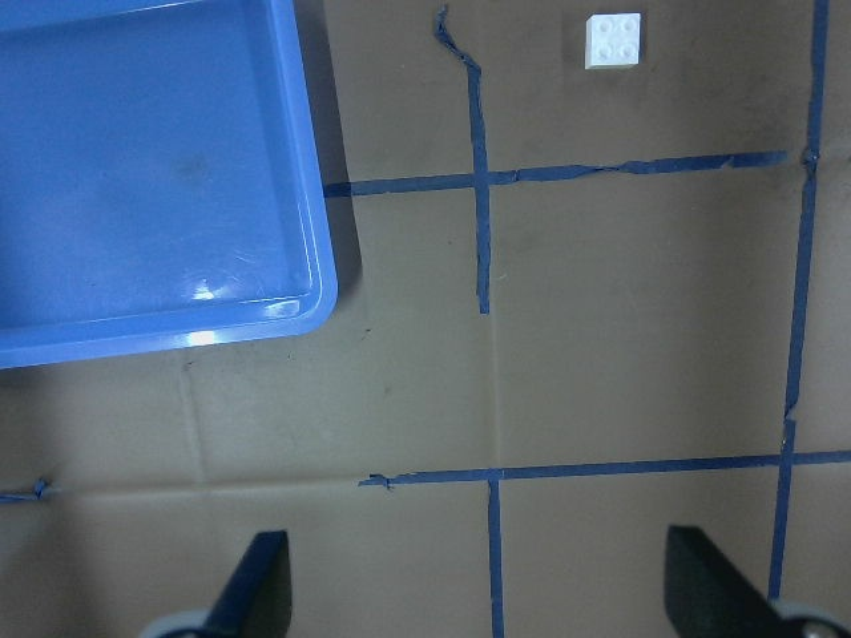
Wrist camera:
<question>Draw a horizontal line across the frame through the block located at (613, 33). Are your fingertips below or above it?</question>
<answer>below</answer>
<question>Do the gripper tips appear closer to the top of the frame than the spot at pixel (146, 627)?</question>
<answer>yes</answer>
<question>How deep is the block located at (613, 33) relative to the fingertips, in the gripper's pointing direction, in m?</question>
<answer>0.272 metres</answer>
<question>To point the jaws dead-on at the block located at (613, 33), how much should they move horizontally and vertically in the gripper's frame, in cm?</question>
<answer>right 10.9 centimetres; up 21.7 centimetres</answer>
